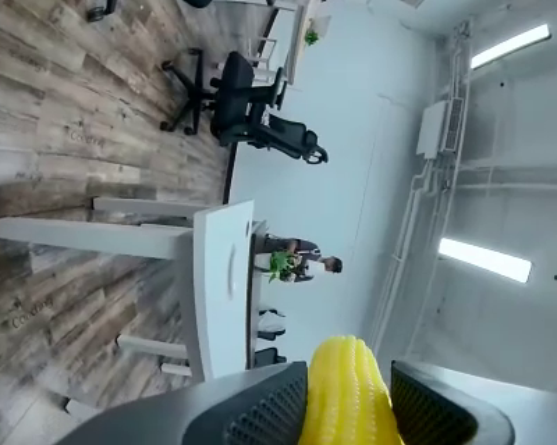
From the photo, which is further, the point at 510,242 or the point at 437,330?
the point at 437,330

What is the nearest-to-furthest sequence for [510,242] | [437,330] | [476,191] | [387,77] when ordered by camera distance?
[510,242], [476,191], [437,330], [387,77]

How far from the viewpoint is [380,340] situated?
2.87 meters

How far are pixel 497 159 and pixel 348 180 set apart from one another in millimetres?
2240

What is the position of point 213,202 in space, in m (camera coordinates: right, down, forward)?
(-0.829, -0.264, 2.820)

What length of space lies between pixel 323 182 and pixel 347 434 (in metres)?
3.33

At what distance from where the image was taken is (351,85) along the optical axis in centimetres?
308.2

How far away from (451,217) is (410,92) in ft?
7.90

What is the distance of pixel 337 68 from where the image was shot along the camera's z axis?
10.023ft

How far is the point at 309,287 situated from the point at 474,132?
12.381 ft

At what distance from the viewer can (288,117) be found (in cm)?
315.5

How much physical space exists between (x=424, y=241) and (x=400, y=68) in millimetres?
3190

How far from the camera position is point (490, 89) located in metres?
1.99

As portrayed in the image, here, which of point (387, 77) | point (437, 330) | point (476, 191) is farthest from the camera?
point (387, 77)

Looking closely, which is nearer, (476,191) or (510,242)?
(510,242)

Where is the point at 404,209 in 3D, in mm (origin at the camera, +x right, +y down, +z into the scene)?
(2168, -301, 3260)

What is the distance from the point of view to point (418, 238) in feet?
9.74

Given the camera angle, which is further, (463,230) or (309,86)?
(309,86)

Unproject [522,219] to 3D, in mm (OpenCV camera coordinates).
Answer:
(2837, -199, 1440)

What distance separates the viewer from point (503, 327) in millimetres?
1427

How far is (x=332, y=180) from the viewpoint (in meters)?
3.24

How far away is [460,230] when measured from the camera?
8.202ft

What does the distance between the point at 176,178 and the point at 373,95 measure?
10.551 ft
